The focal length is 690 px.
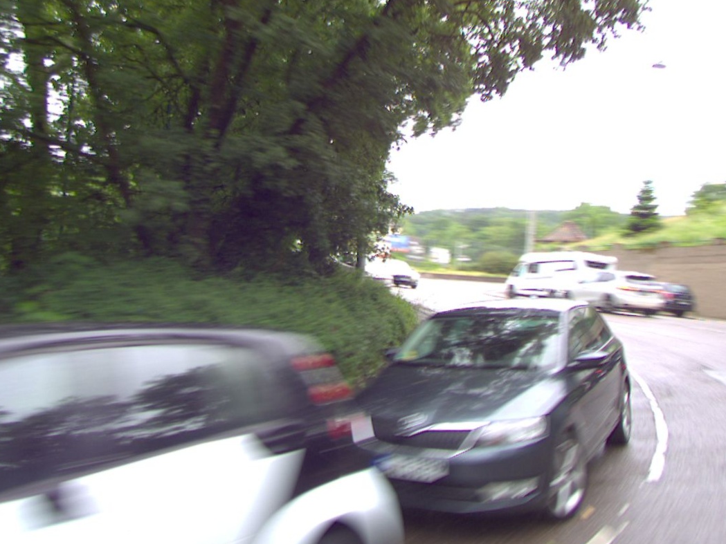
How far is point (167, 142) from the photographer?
9.49 m

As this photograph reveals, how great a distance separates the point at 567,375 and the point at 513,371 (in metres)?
0.43

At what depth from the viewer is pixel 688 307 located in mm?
31250

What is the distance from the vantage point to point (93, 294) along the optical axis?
813 cm

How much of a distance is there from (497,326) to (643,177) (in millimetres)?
42417

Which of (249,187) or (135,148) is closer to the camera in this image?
(135,148)

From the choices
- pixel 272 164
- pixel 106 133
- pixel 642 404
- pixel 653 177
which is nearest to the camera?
pixel 642 404

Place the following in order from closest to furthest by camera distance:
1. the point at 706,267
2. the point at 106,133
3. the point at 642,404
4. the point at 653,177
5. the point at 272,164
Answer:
the point at 642,404, the point at 106,133, the point at 272,164, the point at 706,267, the point at 653,177

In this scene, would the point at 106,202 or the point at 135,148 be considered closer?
the point at 135,148

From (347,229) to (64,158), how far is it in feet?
16.5

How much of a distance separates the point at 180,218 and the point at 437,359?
209 inches

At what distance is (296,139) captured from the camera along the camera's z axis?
396 inches

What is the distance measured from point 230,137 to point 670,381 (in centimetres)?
742

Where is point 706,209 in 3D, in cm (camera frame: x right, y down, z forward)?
(2054, -360, 4452)

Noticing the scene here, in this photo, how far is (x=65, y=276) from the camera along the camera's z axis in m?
8.56

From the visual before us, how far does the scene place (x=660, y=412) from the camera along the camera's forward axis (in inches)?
340

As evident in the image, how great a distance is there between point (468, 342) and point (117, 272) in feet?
15.7

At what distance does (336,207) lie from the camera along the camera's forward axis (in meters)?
12.6

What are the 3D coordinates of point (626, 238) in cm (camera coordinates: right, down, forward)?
(1615, -201, 4499)

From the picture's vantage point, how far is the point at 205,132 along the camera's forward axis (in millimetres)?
10138

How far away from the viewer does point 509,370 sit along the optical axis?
17.0 ft

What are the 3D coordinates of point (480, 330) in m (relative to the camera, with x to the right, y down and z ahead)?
(1.13, 0.56, 6.95)

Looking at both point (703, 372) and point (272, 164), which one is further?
point (703, 372)
